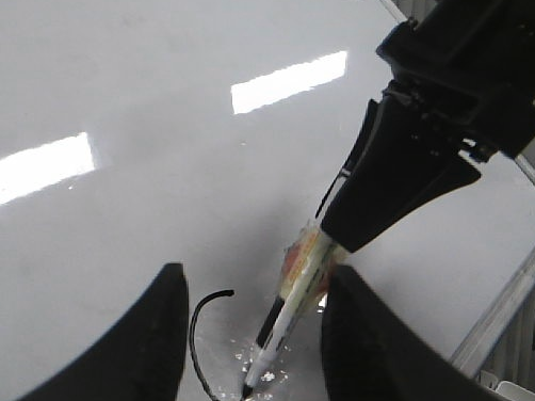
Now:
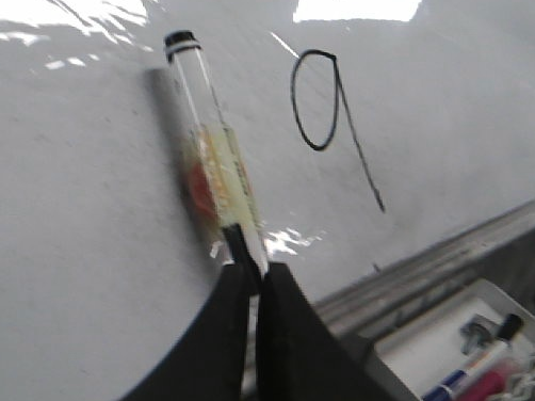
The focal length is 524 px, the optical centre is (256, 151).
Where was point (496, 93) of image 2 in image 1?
[402, 233]
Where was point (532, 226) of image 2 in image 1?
[483, 359]
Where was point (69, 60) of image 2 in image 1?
out of view
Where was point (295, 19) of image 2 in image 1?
hidden
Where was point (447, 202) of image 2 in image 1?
hidden
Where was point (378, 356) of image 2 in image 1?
out of view
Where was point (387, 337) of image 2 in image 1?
out of view
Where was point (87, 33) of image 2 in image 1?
out of view
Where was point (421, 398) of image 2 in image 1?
out of view
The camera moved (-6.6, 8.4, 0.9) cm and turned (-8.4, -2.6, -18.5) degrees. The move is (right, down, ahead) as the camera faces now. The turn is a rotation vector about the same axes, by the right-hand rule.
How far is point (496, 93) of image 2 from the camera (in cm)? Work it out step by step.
In image 1: (402, 233)
Lens distortion: small
Corrected for the turn = (402, 233) rotated by (8.4, 2.6, 18.5) degrees = (403, 203)
Disparity in y = 203 - 93 = 110 px
Pixels from centre = 203 - 151 = 52 px
Depth = (focal length * move down - pixels from centre * move ahead) / disparity = (524 * 8.4 - 52 * 0.9) / 110 = (4401.6 - 46.8) / 110 = 4354.8 / 110 = 39.6 cm
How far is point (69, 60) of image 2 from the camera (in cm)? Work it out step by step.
In image 1: out of view, so can't triangulate
Estimated depth ~ 20.5 cm
